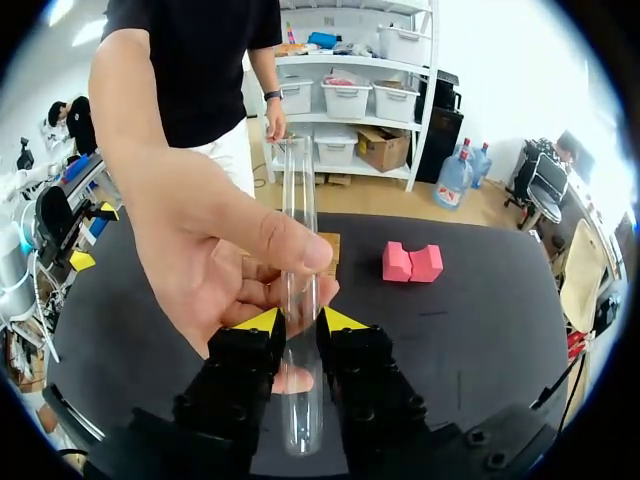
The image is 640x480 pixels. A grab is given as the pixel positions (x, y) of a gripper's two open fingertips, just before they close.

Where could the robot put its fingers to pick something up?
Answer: [[407, 249], [410, 286]]

